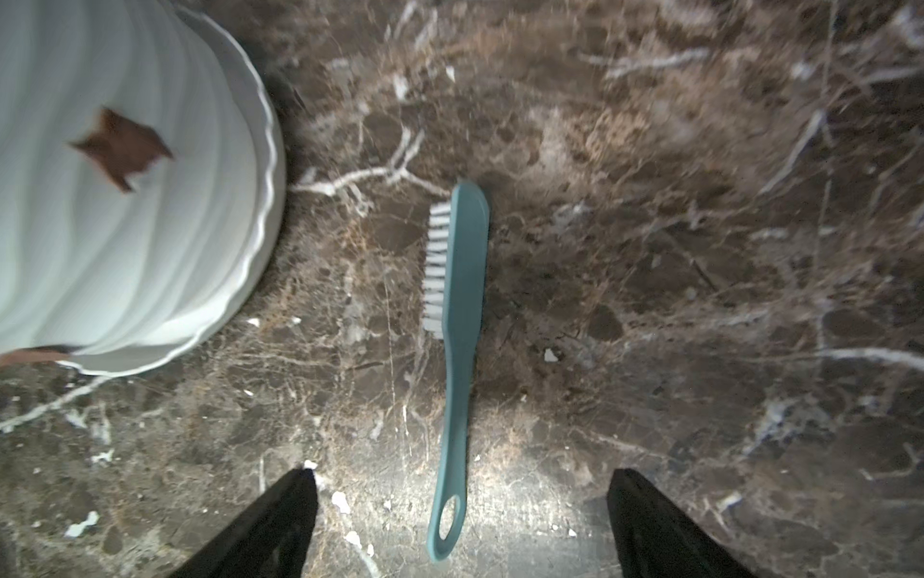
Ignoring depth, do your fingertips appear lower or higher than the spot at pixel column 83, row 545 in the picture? higher
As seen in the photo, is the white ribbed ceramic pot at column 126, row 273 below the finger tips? no
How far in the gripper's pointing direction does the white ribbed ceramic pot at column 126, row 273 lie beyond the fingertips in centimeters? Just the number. 6.5
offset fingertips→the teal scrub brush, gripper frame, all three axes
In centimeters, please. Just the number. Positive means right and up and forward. [-0.1, +4.3, +7.7]
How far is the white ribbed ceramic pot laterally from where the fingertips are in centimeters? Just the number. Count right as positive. -14.4
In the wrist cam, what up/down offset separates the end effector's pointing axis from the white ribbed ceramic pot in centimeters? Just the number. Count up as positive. +3.4
